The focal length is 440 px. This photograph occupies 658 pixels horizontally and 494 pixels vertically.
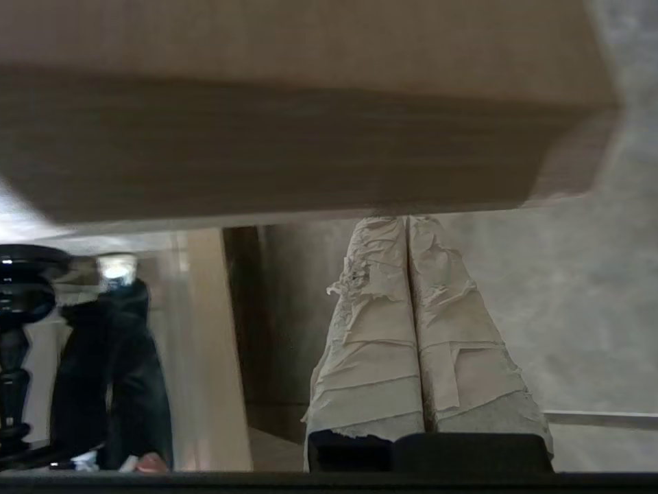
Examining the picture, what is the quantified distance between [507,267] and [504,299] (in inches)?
0.65

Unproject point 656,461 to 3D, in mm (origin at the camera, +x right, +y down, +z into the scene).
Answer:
(119, 78, 148)

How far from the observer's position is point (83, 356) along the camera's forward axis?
109.7 cm

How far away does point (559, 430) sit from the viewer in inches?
7.21

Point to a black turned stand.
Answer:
(5,309)

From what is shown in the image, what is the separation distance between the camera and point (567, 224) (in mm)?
173

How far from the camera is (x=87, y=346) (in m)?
1.107

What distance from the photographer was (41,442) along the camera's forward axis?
93.6 centimetres

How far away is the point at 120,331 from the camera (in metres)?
1.118

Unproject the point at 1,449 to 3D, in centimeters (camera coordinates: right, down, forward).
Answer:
(-60.8, 37.7, 86.7)

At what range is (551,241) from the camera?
0.182m

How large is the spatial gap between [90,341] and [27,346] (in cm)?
15.3

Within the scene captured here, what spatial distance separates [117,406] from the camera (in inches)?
42.41
